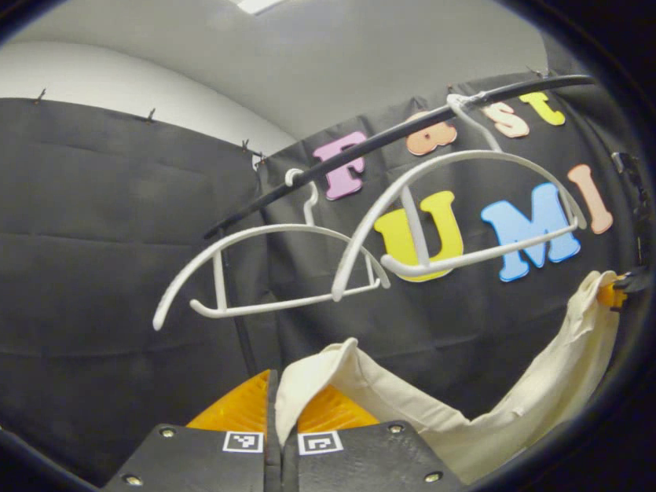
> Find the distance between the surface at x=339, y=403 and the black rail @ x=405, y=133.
28 centimeters
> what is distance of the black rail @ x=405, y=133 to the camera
25 centimeters
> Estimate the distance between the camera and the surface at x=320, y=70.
180 centimeters
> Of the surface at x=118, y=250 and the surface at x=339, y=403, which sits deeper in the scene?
the surface at x=118, y=250
